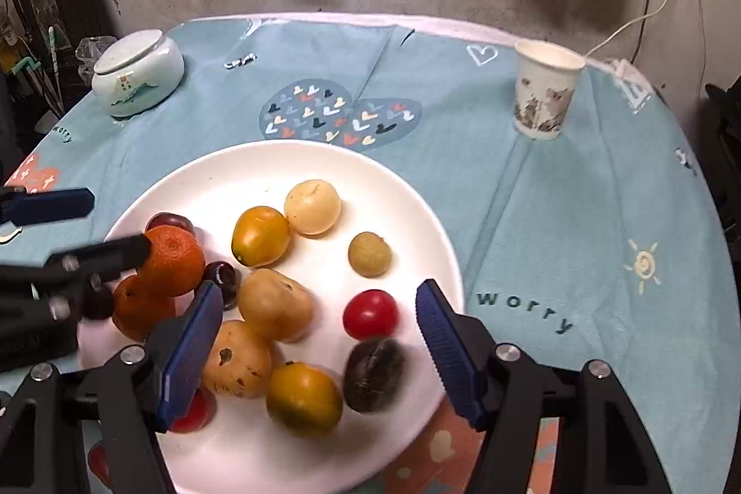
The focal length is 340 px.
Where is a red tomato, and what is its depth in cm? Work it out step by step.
Position in the image: (370, 313)
Opposite edges: (342, 318), (399, 310)
Apparent size = sqrt((399 - 342)**2 + (318 - 310)**2) = 58 px
Physical size ~ 3.1 cm
Distance = focal length * physical size / apparent size = 340 * 3.1 / 58 = 18.2 cm
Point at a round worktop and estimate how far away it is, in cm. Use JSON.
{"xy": [575, 225], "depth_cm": 21.3}
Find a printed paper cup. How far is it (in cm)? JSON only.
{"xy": [546, 90], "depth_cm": 24.2}
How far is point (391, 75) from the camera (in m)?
0.366
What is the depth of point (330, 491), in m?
0.113
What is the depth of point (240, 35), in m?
0.503
